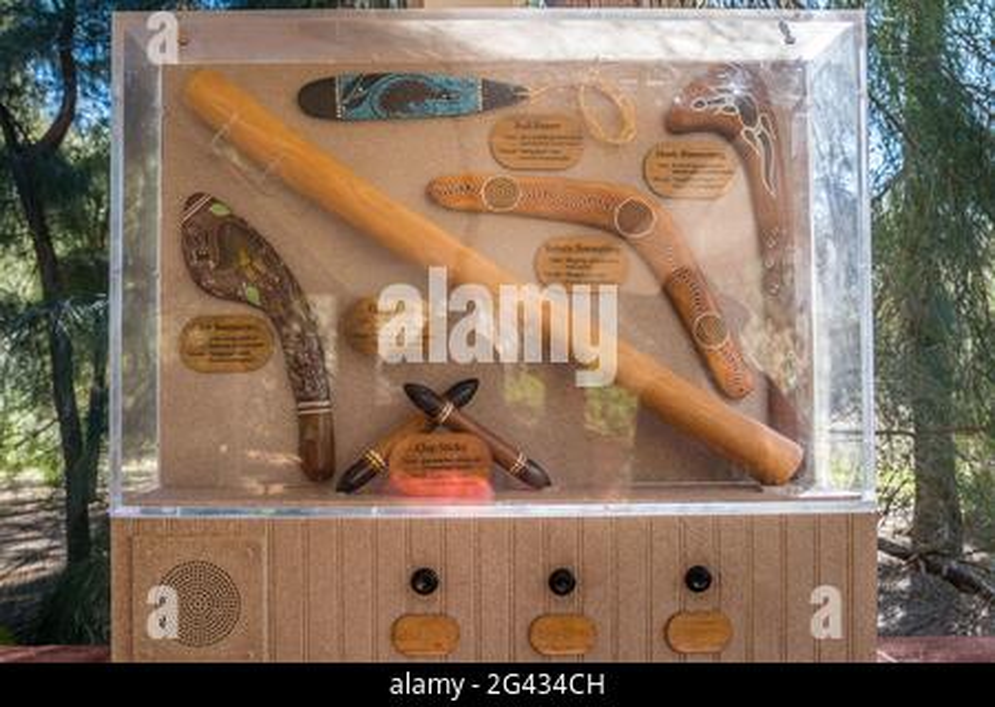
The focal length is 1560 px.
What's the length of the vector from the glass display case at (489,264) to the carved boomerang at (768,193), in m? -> 0.5
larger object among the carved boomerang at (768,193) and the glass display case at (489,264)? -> glass display case
